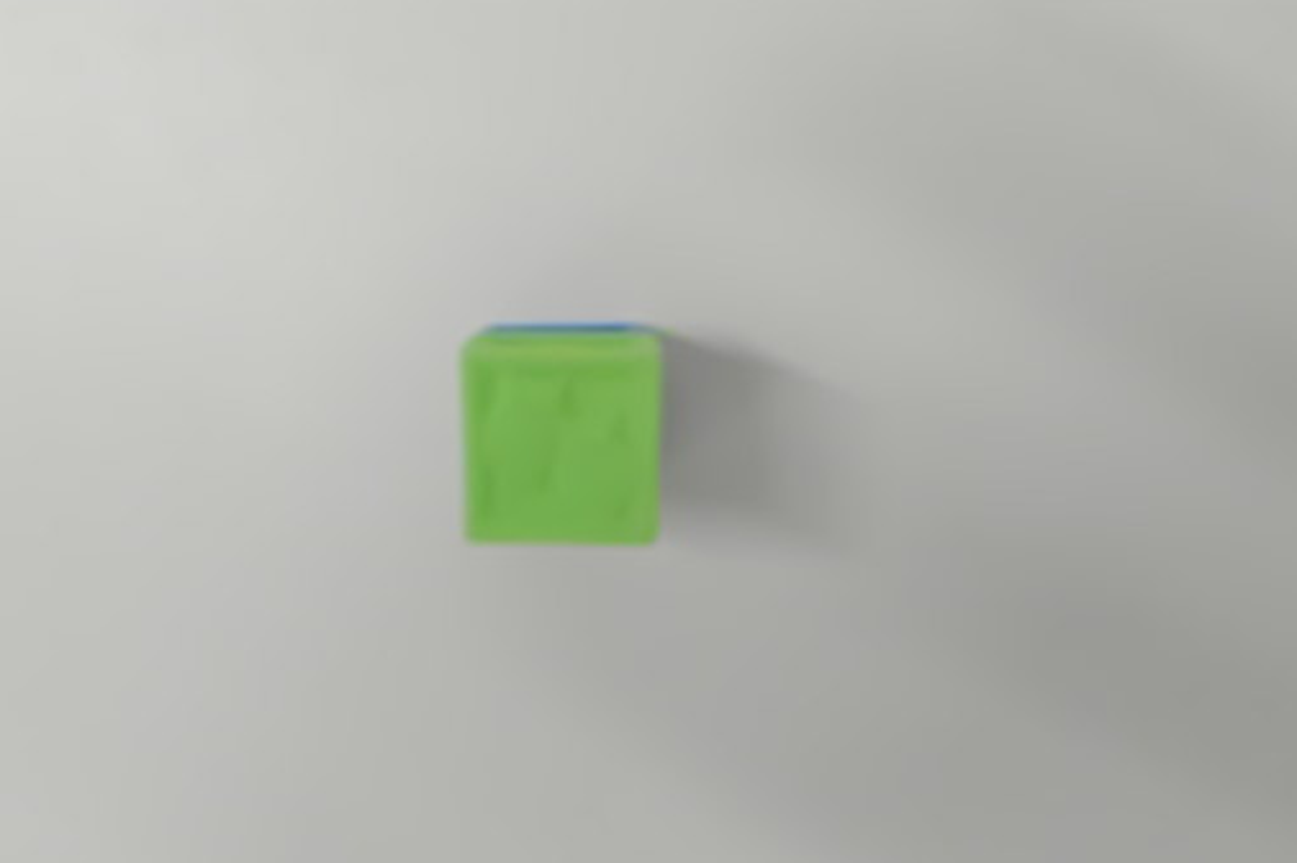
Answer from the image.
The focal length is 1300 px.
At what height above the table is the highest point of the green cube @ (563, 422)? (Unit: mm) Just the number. 105
